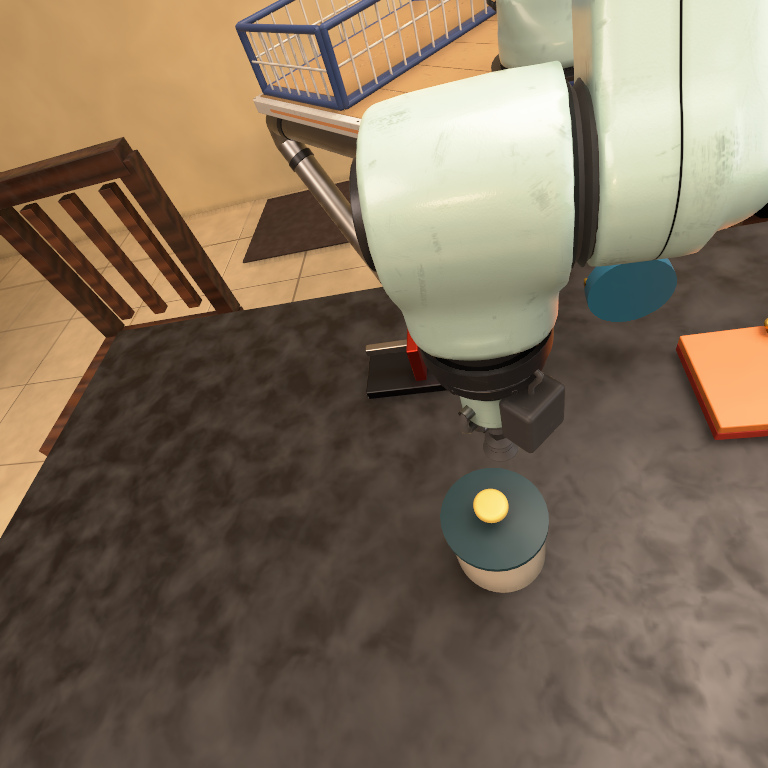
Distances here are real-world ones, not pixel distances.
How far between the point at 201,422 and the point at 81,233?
3.165 metres

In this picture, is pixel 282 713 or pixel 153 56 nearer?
pixel 282 713

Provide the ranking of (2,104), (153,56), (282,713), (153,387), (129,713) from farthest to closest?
(2,104), (153,56), (153,387), (129,713), (282,713)

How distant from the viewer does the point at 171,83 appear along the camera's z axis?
7.825 ft

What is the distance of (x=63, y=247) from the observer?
49.20 inches

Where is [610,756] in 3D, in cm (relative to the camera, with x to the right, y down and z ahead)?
(17.7, 29.1, 36.8)

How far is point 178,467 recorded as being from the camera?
2.202 ft

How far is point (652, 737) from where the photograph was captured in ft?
1.208

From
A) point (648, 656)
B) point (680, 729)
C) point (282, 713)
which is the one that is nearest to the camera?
point (680, 729)

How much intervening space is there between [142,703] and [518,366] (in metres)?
0.528

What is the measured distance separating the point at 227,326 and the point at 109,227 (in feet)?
9.369

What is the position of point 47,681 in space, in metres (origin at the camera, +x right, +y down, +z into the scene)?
(-0.375, 0.332, 0.526)

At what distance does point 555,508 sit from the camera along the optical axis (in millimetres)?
497

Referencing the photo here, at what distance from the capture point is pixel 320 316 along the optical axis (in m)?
0.797

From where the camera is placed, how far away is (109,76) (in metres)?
2.378

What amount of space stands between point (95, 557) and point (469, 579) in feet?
1.581

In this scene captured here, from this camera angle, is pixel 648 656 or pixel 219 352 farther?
pixel 219 352

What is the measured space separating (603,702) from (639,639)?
6.1 centimetres

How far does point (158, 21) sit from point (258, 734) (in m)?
2.813

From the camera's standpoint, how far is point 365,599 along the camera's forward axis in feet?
1.608

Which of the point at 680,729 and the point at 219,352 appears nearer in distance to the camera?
the point at 680,729

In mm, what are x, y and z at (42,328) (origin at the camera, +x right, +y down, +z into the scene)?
(-1869, -304, 2581)

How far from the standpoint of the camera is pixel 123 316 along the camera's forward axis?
144.1 cm
